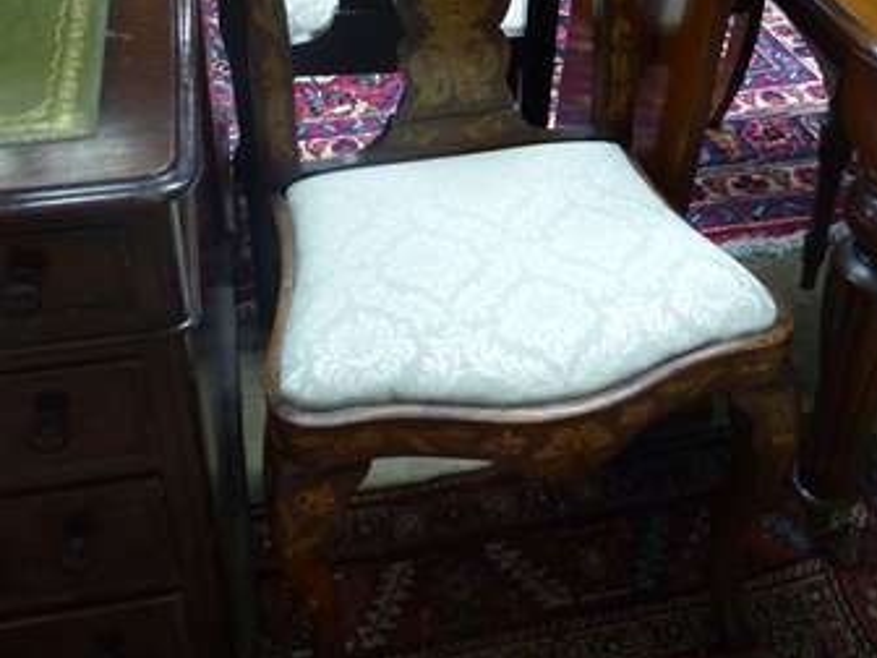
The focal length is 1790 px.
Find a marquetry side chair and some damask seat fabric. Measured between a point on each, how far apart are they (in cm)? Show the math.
Marquetry side chair: at (458, 184), depth: about 191.8 cm
Damask seat fabric: at (499, 283), depth: about 176.3 cm
Difference across the image: about 10.2 cm
Depth difference = 191.8 - 176.3 = 15.5 cm
Total distance = sqrt(difference across the image^2 + depth difference^2) = sqrt(10.2^2 + 15.5^2) = 18.6 cm
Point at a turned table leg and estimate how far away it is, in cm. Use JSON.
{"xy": [870, 319], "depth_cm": 190.2}
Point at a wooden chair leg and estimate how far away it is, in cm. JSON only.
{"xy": [311, 567], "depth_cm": 173.0}
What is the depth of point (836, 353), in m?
1.96
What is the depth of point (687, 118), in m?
1.99
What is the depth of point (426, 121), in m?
1.99
